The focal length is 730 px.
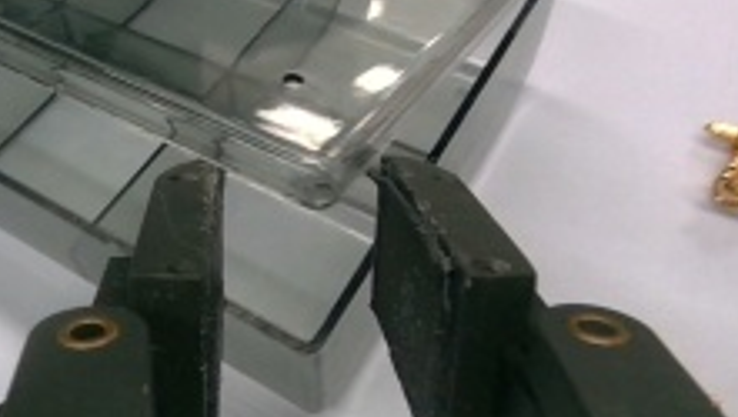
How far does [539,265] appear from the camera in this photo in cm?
18.2

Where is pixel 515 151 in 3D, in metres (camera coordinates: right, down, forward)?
(0.038, -0.015, 0.202)

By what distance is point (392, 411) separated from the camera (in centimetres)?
15.9

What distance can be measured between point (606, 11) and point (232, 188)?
12.9 cm

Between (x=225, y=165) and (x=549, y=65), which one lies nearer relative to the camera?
(x=225, y=165)

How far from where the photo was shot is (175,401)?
0.075 m

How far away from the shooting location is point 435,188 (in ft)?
0.307

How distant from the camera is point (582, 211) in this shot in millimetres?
191

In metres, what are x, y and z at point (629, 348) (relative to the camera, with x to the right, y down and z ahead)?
(0.024, 0.013, 0.073)

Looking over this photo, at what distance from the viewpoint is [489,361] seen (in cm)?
8.0

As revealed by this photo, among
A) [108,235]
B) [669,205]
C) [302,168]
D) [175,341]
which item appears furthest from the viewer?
[669,205]

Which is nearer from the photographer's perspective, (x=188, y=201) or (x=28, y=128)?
(x=188, y=201)

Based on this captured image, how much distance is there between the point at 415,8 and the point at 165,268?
105 millimetres

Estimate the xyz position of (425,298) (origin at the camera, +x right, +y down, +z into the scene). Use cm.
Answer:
(0.6, 1.0, 8.4)

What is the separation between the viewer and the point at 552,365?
0.235 feet

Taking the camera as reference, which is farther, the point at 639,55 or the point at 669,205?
the point at 639,55

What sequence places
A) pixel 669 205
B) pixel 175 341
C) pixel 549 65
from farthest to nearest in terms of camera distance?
pixel 549 65 > pixel 669 205 > pixel 175 341

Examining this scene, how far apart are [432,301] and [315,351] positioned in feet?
0.097

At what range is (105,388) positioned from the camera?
0.198 feet

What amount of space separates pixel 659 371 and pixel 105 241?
3.58 inches

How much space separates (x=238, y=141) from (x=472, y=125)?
7.1 centimetres

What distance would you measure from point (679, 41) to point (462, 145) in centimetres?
10.7

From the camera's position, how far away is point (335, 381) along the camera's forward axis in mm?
146
